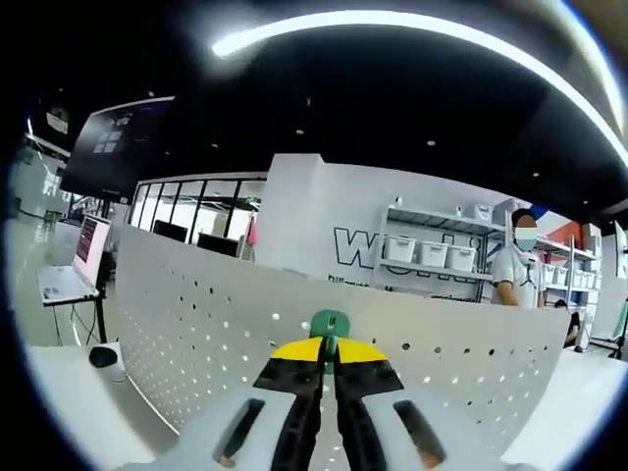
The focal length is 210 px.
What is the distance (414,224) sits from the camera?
2425mm

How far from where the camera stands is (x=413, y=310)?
0.131m

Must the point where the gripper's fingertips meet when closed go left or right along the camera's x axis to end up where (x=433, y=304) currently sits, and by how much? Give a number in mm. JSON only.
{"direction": "right", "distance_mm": 66}

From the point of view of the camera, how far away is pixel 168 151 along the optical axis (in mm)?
3234

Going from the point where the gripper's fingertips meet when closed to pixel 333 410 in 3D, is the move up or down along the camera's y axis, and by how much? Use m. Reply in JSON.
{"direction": "down", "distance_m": 0.088}

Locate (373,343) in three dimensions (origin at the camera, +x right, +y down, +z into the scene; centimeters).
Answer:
(3.5, 7.5, 13.5)

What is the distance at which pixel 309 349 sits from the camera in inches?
3.50

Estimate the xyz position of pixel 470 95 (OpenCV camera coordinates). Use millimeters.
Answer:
(1471, -1464, 1309)

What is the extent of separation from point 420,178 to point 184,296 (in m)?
2.934

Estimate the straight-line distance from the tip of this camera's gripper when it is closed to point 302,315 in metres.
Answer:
0.036

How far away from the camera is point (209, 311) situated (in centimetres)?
17.5

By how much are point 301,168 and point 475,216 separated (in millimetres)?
2363

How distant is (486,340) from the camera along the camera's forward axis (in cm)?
11.1

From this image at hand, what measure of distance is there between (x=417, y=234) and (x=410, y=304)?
2554 millimetres

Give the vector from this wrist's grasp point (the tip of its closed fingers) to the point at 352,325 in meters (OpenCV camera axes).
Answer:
(0.009, 0.006, 0.013)

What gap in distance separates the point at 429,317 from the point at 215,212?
459.1 cm

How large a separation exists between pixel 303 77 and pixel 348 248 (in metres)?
2.122

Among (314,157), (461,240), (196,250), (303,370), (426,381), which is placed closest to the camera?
(303,370)

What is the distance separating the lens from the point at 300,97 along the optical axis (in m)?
2.025

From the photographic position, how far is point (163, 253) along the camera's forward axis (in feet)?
0.688

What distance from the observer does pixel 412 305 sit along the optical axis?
132 millimetres

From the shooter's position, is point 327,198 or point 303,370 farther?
point 327,198

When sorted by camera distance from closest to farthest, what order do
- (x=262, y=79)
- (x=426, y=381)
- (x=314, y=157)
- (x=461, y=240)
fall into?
(x=426, y=381) → (x=262, y=79) → (x=461, y=240) → (x=314, y=157)

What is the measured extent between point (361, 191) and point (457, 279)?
5.554 ft

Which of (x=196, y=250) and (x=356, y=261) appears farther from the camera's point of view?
(x=356, y=261)

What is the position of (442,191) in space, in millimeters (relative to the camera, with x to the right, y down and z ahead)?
(1590, -662, 2445)

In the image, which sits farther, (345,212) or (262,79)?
(345,212)
